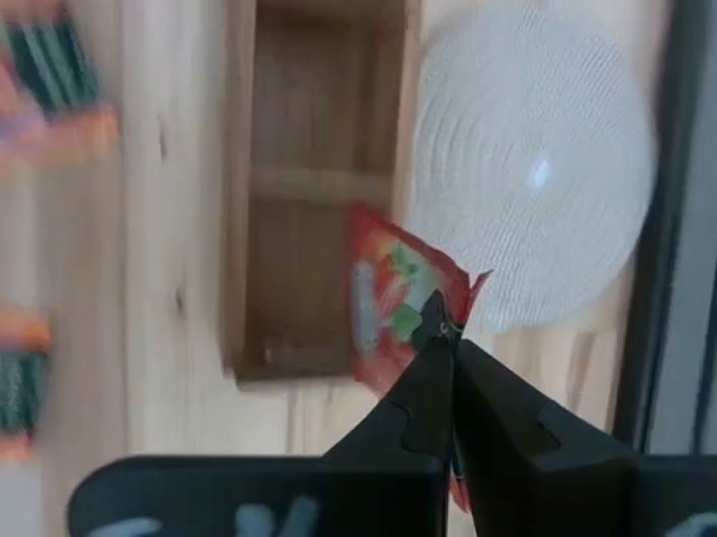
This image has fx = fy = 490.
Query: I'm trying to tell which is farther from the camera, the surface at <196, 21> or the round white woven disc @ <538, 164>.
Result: round white woven disc @ <538, 164>
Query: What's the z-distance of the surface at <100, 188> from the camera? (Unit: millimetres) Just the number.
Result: 225
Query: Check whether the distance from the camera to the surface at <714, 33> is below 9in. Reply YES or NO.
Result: NO
